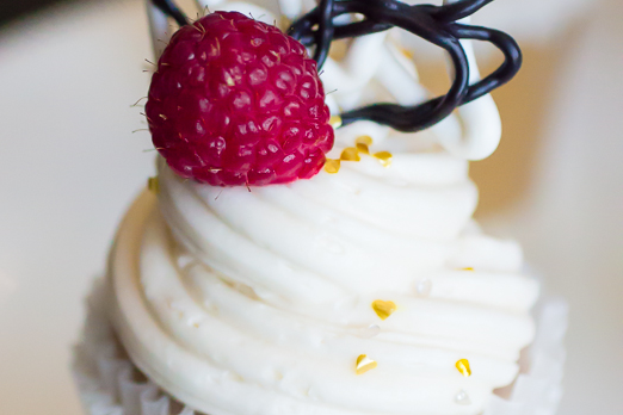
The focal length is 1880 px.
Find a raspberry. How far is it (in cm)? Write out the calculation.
Position in the image: (238, 104)
Opposite edges: (161, 59), (324, 156)
Size in the image = √((324 - 161)² + (156 - 59)²) = 190 px
Actual size ≈ 2.4 cm
Distance from the camera = focal length · actual size / size in the image = 1880 · 2.4 / 190 = 23.7 cm
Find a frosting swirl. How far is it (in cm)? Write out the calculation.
Position in the image: (324, 296)
Opposite edges: (109, 292), (531, 303)
Size in the image = √((531 - 109)² + (303 - 292)²) = 422 px
Actual size ≈ 5.7 cm
Distance from the camera = focal length · actual size / size in the image = 1880 · 5.7 / 422 = 25.4 cm
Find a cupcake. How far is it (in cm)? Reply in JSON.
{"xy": [313, 342], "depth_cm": 25.0}
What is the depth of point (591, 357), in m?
0.362
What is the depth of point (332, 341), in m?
0.250
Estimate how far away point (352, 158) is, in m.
0.258
